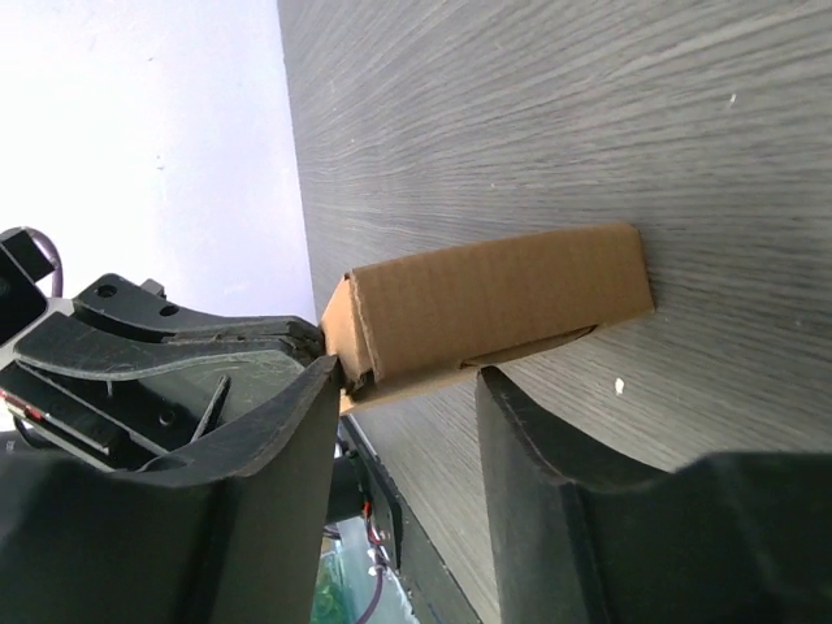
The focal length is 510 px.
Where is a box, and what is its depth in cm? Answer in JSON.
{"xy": [411, 324], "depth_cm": 11.7}
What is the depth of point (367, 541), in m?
0.591
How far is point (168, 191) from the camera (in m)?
0.670
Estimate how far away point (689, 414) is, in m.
0.133
